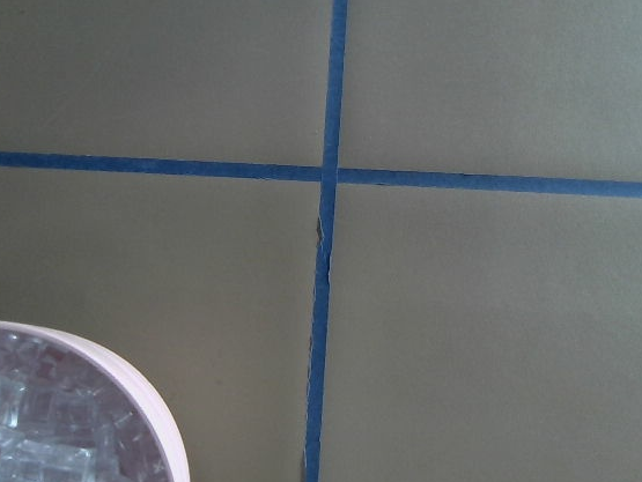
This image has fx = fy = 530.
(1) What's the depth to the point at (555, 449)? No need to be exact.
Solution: I'd say 34 centimetres.
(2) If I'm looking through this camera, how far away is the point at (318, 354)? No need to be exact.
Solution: About 35 centimetres.
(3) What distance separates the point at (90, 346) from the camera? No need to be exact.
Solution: The point at (90, 346) sits about 28 centimetres away.
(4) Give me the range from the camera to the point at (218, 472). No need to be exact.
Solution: Around 35 centimetres.
